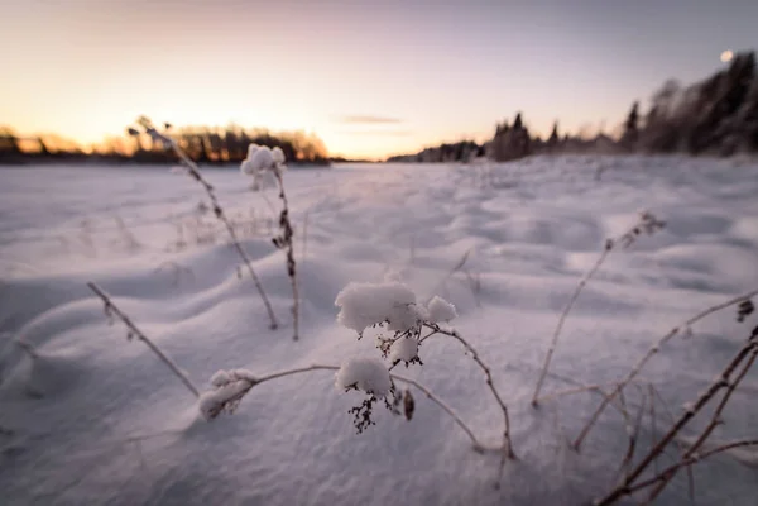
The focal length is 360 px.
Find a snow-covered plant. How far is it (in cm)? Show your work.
Pixel: (374, 370)
Endpoints: (212, 377), (475, 349)
Size in the image = √((475 − 212)² + (377 − 349)²) = 264 px
Actual size ≈ 16.5 cm
Distance from the camera = focal length × actual size / size in the image = 360 × 16.5 / 264 = 22.5 cm
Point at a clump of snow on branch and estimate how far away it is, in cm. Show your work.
Pixel: (378, 306)
Endpoints: (335, 304), (425, 309)
Size in the image = √((425 − 335)² + (309 − 304)²) = 90 px
Actual size ≈ 5.4 cm
Distance from the camera = focal length × actual size / size in the image = 360 × 5.4 / 90 = 21.6 cm
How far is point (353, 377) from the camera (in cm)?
22.7
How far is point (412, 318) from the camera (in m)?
0.217
